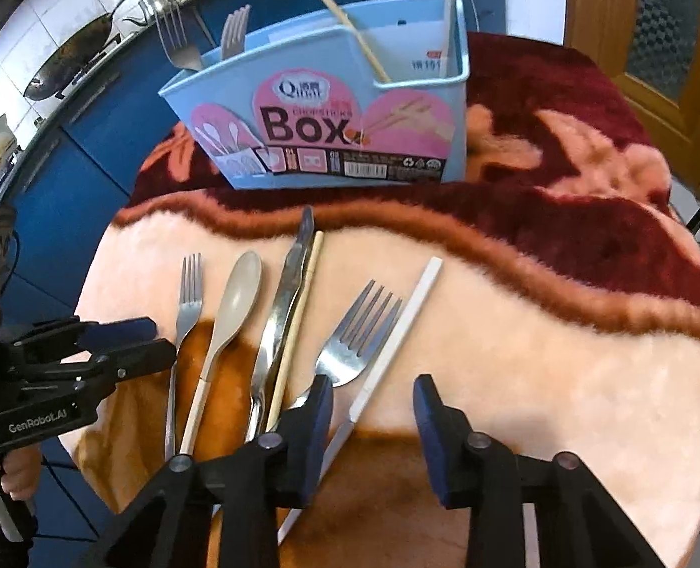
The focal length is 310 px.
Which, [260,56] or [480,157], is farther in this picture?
[480,157]

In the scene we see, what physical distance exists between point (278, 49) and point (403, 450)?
0.639 ft

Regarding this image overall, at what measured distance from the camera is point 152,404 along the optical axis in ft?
0.55

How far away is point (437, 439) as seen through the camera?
0.08m

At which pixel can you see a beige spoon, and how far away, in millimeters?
[237, 298], 171 millimeters

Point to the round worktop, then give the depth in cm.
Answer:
(594,358), 10.8 cm

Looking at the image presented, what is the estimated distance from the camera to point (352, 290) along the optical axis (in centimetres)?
16.0

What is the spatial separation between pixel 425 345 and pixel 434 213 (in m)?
0.08

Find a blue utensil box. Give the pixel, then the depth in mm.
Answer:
(329, 123), 154 mm

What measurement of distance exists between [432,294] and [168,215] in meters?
0.25

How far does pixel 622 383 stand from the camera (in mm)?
97

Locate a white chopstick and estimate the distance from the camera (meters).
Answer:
[399,328], 0.142 meters

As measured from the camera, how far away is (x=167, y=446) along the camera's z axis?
0.15 m

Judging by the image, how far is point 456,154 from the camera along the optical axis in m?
0.16

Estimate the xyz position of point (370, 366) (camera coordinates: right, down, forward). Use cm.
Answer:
(0.9, 3.9, 14.1)

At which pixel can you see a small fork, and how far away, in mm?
(189, 303), 190 mm

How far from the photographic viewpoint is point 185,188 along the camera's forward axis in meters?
0.28

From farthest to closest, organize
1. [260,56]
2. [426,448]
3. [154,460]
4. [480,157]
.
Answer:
[480,157], [154,460], [260,56], [426,448]

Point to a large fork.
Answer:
[354,338]

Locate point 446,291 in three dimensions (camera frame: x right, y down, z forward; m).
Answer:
(0.047, 0.004, 0.145)

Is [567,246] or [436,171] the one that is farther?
[436,171]

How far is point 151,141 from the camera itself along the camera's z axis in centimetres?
56.6

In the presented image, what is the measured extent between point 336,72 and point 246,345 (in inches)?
5.96
